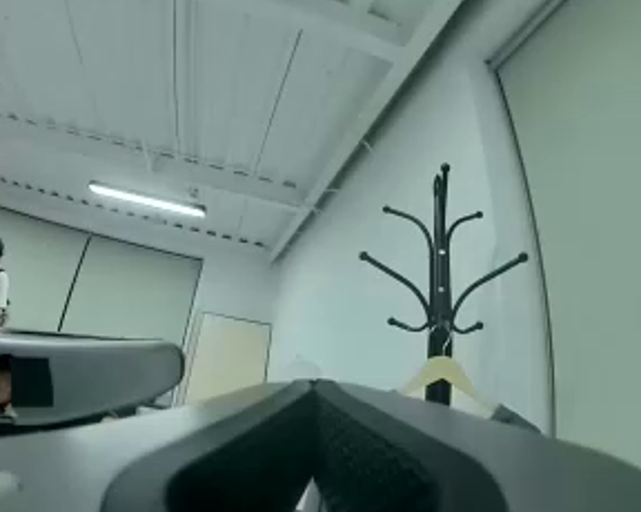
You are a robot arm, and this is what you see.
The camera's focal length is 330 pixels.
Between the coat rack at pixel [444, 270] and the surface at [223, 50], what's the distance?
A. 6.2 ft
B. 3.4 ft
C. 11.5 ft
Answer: A
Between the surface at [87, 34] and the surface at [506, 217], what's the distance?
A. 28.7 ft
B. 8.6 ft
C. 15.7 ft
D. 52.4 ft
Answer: B
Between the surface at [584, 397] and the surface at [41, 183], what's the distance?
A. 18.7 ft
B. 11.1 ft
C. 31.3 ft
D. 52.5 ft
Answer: A
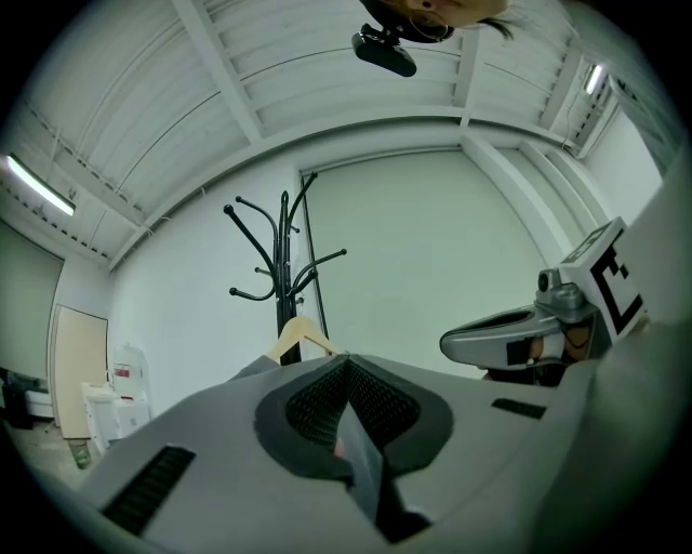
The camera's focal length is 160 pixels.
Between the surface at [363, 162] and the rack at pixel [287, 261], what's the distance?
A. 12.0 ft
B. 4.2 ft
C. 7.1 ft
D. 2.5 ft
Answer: B
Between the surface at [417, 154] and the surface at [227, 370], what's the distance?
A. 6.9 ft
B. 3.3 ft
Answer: A
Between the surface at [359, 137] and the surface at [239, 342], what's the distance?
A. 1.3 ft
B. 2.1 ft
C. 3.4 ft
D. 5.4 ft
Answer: D
